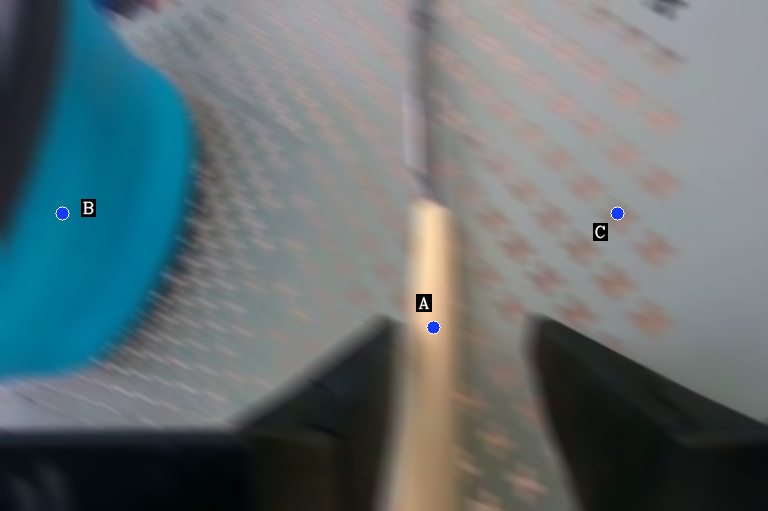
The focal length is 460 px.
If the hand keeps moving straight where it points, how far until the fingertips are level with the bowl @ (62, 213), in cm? 3.0cm
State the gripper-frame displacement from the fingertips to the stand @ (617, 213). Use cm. Right by 3.7cm / up by 2.7cm / forward by 1.2cm
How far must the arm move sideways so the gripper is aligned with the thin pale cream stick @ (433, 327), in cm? Left by 0.7cm
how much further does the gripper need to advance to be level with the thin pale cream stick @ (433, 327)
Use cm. 0.7cm
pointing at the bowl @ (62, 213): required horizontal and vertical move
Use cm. Left by 11.2cm / up by 2.2cm
